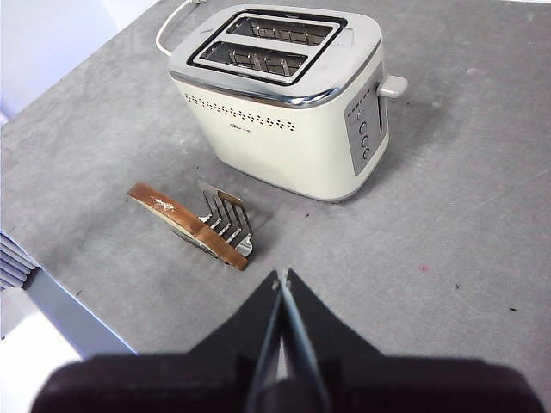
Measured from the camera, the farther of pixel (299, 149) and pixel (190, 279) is pixel (190, 279).
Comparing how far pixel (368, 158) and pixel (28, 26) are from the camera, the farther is pixel (28, 26).
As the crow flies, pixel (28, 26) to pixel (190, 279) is 124.4 cm.
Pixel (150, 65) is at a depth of 83.9 cm.
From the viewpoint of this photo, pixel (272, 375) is 10.2 cm away.
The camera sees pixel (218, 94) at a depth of 42.6 cm.
